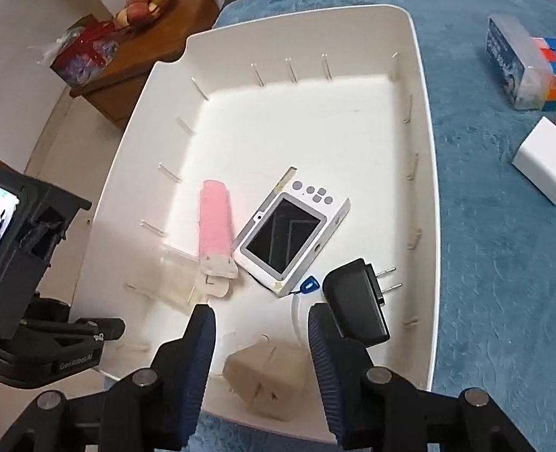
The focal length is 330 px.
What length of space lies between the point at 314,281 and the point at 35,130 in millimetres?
2384

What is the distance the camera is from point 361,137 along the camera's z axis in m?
0.293

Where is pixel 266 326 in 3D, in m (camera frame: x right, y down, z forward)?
(-0.008, 0.079, 0.251)

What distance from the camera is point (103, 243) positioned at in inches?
9.61

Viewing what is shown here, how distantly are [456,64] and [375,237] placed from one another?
0.726 ft

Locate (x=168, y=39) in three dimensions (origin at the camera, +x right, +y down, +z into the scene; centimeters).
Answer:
(-33.0, -57.7, 86.4)

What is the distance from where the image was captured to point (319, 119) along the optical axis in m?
0.314

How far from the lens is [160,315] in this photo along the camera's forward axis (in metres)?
0.287

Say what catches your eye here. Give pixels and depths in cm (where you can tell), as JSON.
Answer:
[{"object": "white bin", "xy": [428, 182], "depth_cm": 18.1}, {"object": "tan box", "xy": [266, 378]}, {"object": "clear box", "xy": [507, 61]}, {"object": "white adapter", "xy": [550, 160]}, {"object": "blue tablecloth", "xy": [526, 278], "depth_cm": 20.2}]

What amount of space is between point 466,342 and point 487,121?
0.659ft

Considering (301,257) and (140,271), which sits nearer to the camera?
(301,257)

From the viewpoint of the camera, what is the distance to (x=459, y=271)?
22.4cm

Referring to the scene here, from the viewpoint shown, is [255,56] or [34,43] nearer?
[255,56]

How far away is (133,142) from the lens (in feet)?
0.891

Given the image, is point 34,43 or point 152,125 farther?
point 34,43

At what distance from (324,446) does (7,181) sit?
0.281 meters

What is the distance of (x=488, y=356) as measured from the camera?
0.193m

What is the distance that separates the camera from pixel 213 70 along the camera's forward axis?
33.6 centimetres
